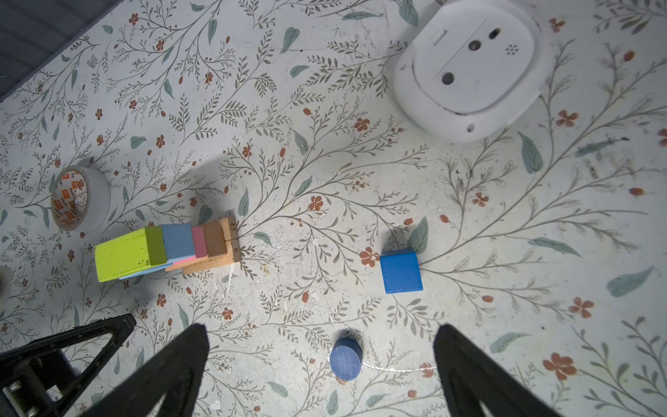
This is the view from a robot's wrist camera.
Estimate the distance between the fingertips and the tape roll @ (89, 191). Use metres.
0.407 m
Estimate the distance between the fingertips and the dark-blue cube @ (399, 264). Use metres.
0.121 m
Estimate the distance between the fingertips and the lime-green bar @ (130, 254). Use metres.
0.176 m
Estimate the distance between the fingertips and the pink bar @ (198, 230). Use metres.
0.187 m
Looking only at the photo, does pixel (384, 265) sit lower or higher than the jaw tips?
higher
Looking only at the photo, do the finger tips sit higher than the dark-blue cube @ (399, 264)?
no
